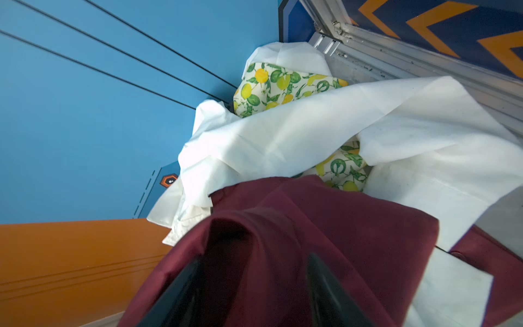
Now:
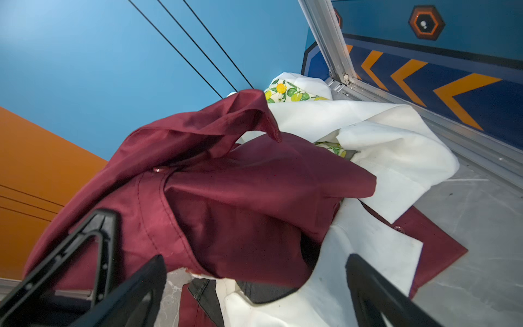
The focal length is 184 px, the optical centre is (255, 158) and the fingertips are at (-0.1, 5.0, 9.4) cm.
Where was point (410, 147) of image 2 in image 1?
[465, 151]
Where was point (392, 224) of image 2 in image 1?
[448, 250]
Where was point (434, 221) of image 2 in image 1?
[504, 244]
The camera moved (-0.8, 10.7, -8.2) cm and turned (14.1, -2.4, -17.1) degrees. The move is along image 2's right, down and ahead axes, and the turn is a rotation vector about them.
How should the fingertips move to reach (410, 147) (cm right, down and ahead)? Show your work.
Same point in image 1: (465, 151)
Lens distortion: small
With the camera's turn undone = (465, 151) rotated by (-14.1, 2.4, 17.1) degrees = (484, 269)
Shift in y = 269 - 147 = 122 px
Pixels from centre = 269 - 158 = 111 px
Depth = (focal length * move down - pixels from centre * move ahead) / shift = (184 * 10.7 - 111 * (-8.2)) / 122 = (1968.8 - (-910.2)) / 122 = 2879 / 122 = 23.6 cm
Right of the camera ~ 20.0 cm
Down from the camera ~ -1.3 cm
Offset = (right, down, depth) - fingertips = (20.0, -1.3, 23.6) - (-0.1, 5.0, 9.4) = (20.1, -6.3, 14.2) cm
Is that point where the fingertips would close? no
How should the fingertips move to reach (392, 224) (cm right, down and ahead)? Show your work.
Same point in image 1: (448, 250)
Lens distortion: small
With the camera's turn undone = (448, 250) rotated by (-14.1, 2.4, 17.1) degrees = (460, 399)
Shift in y = 399 - 224 = 175 px
Pixels from centre = 399 - 158 = 241 px
Depth = (focal length * move down - pixels from centre * move ahead) / shift = (184 * 10.7 - 241 * (-8.2)) / 175 = (1968.8 - (-1976.2)) / 175 = 3945 / 175 = 22.5 cm
Right of the camera ~ 16.8 cm
Down from the camera ~ 7.6 cm
Offset = (right, down, depth) - fingertips = (16.8, 7.6, 22.5) - (-0.1, 5.0, 9.4) = (16.9, 2.6, 13.1) cm
Is that point where the fingertips would close? no
